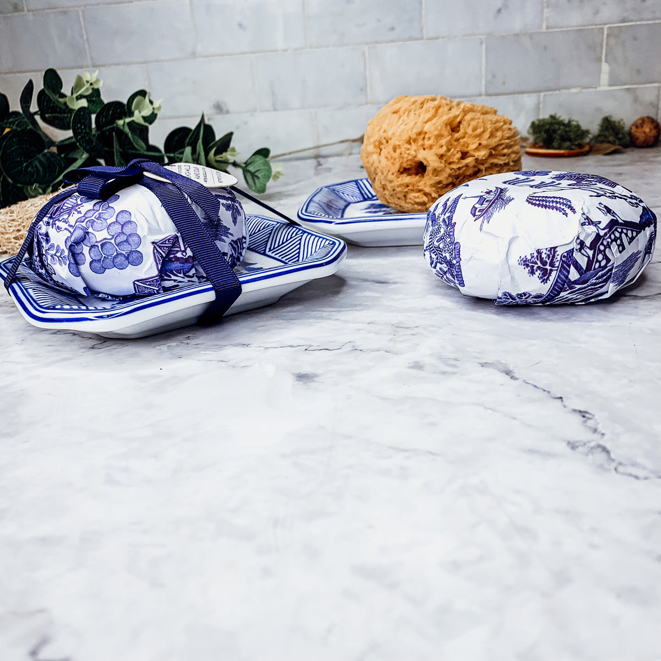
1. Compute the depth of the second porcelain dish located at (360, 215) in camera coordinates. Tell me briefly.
Around 619 millimeters.
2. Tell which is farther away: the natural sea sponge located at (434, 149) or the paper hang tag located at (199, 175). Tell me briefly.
The natural sea sponge, I'd say.
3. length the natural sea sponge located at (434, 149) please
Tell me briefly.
Estimated 91 millimeters.
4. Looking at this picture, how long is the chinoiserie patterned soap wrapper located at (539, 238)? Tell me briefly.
About 106 millimeters.
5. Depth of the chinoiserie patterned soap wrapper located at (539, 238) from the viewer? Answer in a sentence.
Its depth is about 443 millimeters.
